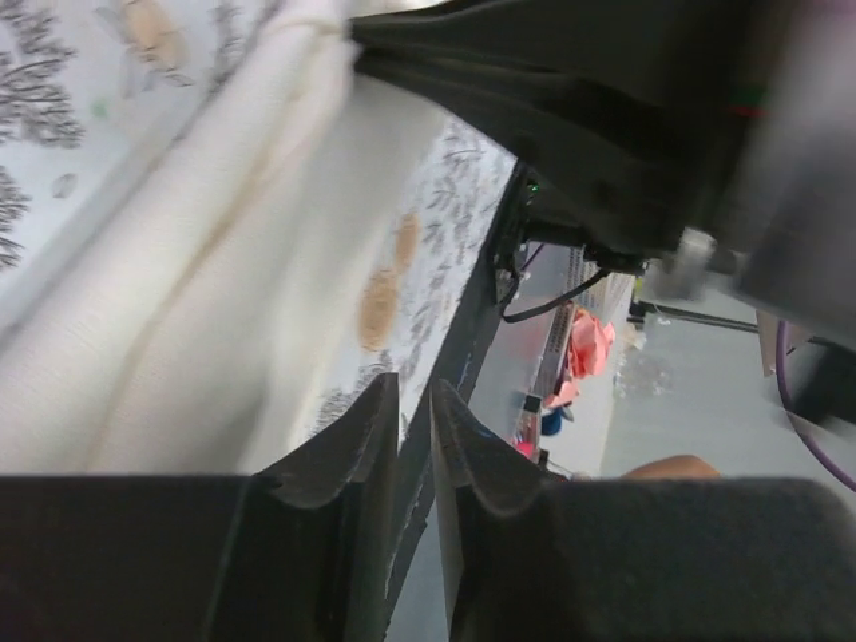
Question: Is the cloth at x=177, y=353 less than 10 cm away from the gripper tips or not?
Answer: yes

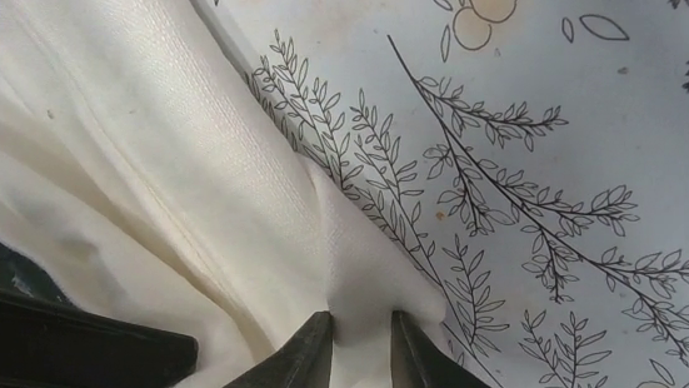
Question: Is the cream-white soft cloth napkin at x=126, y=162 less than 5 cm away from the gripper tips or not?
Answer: no

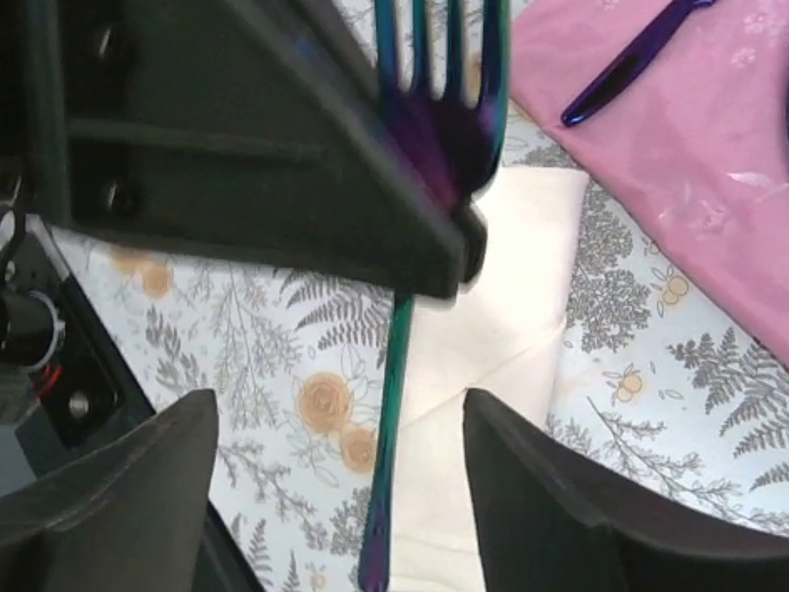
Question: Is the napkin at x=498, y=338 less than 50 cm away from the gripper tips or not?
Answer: yes

